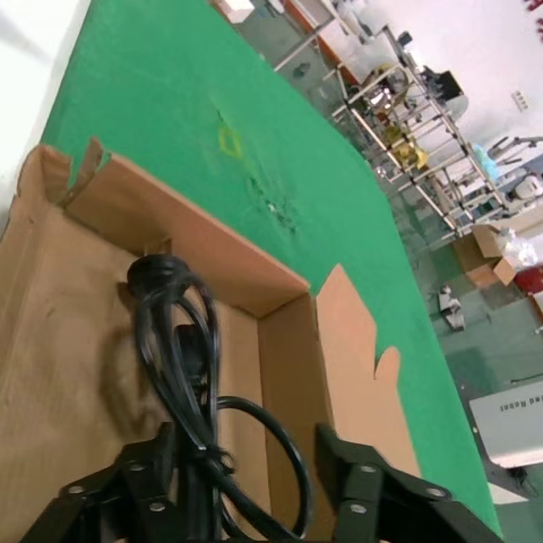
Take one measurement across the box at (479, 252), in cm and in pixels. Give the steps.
True span ≈ 59.5 cm
Opposite edges: (470, 233), (495, 282)
Span in the image = √((495 - 470)² + (282 - 233)²) = 55 px
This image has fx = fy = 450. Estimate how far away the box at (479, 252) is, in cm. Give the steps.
Distance = focal length · true span / span in the image = 450 · 59.5 / 55 = 486.8 cm
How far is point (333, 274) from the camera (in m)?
0.357
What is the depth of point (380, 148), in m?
4.365
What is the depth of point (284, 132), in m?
0.594
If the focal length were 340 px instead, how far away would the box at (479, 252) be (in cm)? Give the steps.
Distance = focal length · true span / span in the image = 340 · 59.5 / 55 = 367.8 cm
